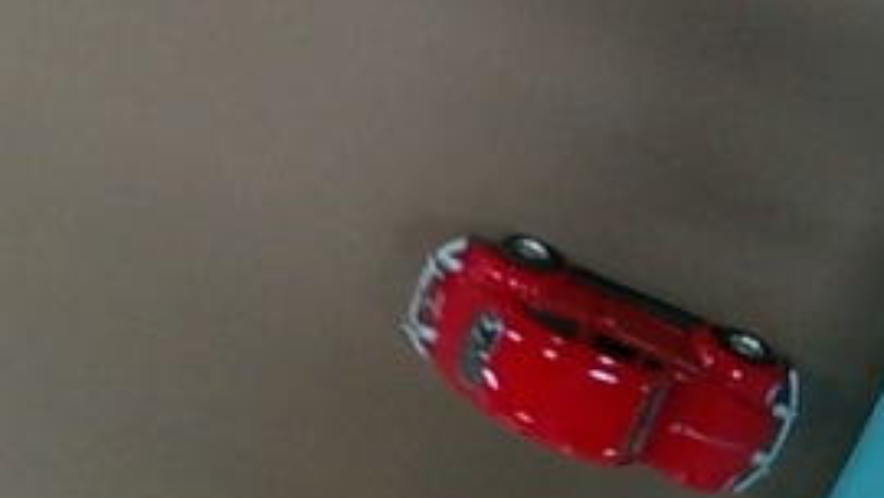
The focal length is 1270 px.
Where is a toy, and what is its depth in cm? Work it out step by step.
Location: (610, 375)
Edges: (416, 286), (781, 447)
Size in the image = sqrt((781 - 416)**2 + (447 - 286)**2) = 399 px
Real size ~ 11.7 cm
Distance = focal length * real size / size in the image = 1270 * 11.7 / 399 = 37.2 cm
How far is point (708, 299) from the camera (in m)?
0.38
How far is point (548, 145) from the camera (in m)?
0.37
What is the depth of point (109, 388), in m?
0.41
